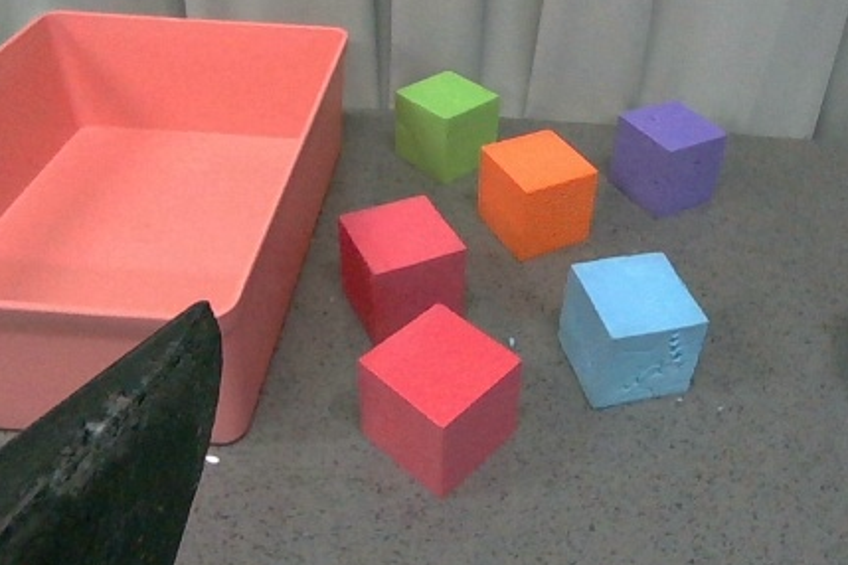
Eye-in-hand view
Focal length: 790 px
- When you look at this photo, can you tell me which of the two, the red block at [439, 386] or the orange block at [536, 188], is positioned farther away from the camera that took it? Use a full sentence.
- Looking at the red block at [439, 386] and the orange block at [536, 188], the one further back is the orange block.
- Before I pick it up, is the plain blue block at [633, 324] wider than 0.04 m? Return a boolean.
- True
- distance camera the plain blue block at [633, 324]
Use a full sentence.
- Relative to the camera, the plain blue block at [633, 324] sits at a depth of 42.2 cm.
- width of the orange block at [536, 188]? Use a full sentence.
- Side to side, the width of the orange block at [536, 188] is about 9.1 cm.
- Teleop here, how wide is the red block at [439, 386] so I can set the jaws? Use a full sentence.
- The real-world width of the red block at [439, 386] is close to 8.0 cm.
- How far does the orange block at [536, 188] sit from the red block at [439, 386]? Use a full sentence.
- The actual distance between the red block at [439, 386] and the orange block at [536, 188] is close to 18.4 cm.
